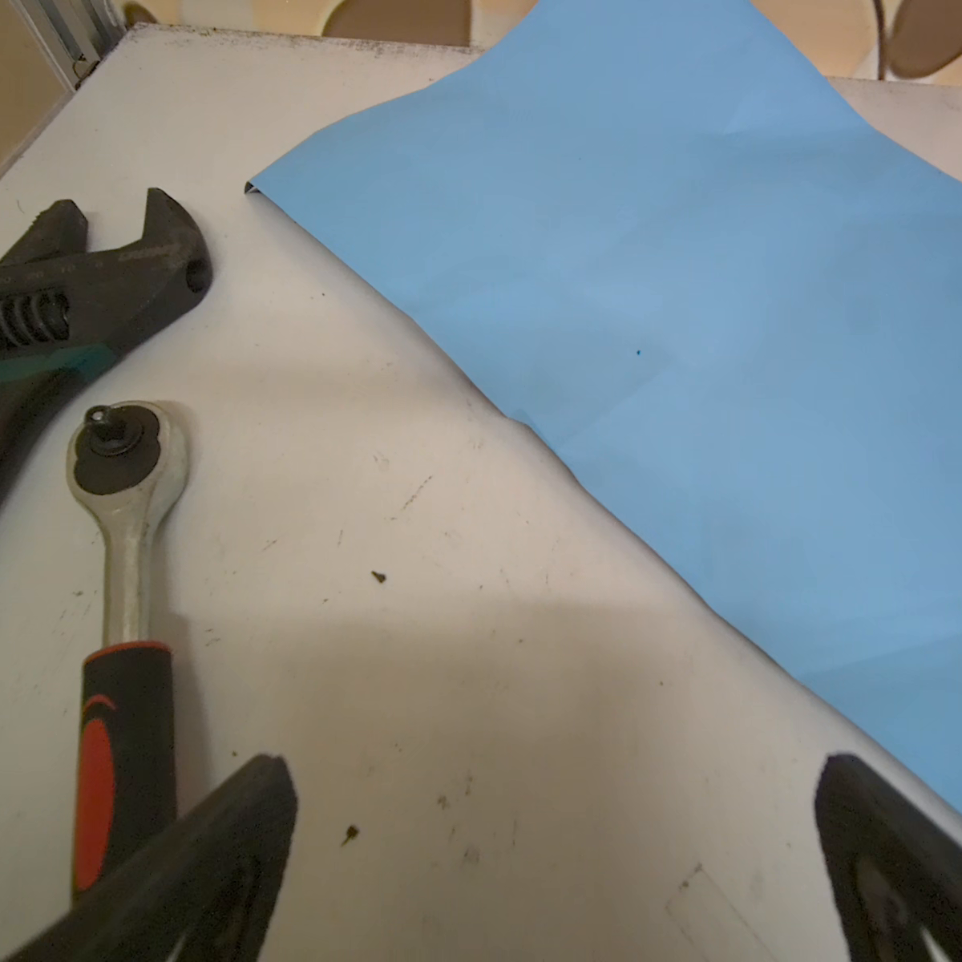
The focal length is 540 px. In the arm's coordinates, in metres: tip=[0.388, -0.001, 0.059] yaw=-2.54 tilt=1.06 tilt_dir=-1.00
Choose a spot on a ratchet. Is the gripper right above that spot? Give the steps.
Ratchet: at (128, 534)
Spot straight below the gripper: (543, 814)
Error right in the picture ≈ -0.116 m
Error up in the picture ≈ 0.062 m
Picture right, in the arm's axes = (cos(yaw), sin(yaw)) = (cos(-2.54), sin(-2.54)) = (-0.824, -0.566)
Picture up, in the arm's axes = (-sin(yaw), cos(yaw)) = (0.566, -0.824)
Move = error right · picture right + error up · picture up = -0.116 · (-0.824, -0.566) + 0.062 · (0.566, -0.824) = (0.131, 0.015) m
Target = tip + move = (0.388, -0.001) + (0.131, 0.015) = (0.519, 0.014) m
Distance to move = √(0.131² + 0.015²) = 0.132 m
Lined up (within 0.02 m)? 0.132 ≥ 0.02, so no
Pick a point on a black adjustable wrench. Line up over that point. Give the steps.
Black adjustable wrench: at (0, 399)
Spot straight below the gripper: (543, 814)
Error right in the picture ≈ -0.174 m
Error up in the picture ≈ 0.106 m
Picture right, in the arm's axes = (cos(yaw), sin(yaw)) = (cos(-2.54), sin(-2.54)) = (-0.824, -0.566)
Picture up, in the arm's axes = (-sin(yaw), cos(yaw)) = (0.566, -0.824)
Move = error right · picture right + error up · picture up = -0.174 · (-0.824, -0.566) + 0.106 · (0.566, -0.824) = (0.203, 0.011) m
Target = tip + move = (0.388, -0.001) + (0.203, 0.011) = (0.591, 0.010) m
Distance to move = √(0.203² + 0.011²) = 0.203 m
Lined up before moving (within 0.02 m)? 0.203 ≥ 0.02, so no
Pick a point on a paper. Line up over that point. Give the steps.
Paper: at (874, 375)
Spot straight below the gripper: (543, 814)
Error right in the picture ≈ 0.128 m
Error up in the picture ≈ 0.137 m
Picture right, in the arm's axes = (cos(yaw), sin(yaw)) = (cos(-2.54), sin(-2.54)) = (-0.824, -0.566)
Picture up, in the arm's axes = (-sin(yaw), cos(yaw)) = (0.566, -0.824)
Move = error right · picture right + error up · picture up = 0.128 · (-0.824, -0.566) + 0.137 · (0.566, -0.824) = (-0.028, -0.185) m
Target = tip + move = (0.388, -0.001) + (-0.028, -0.185) = (0.360, -0.186) m
Distance to move = √((-0.028)² + (-0.185)²) = 0.187 m
Lined up before moving (within 0.02 m)? 0.187 ≥ 0.02, so no
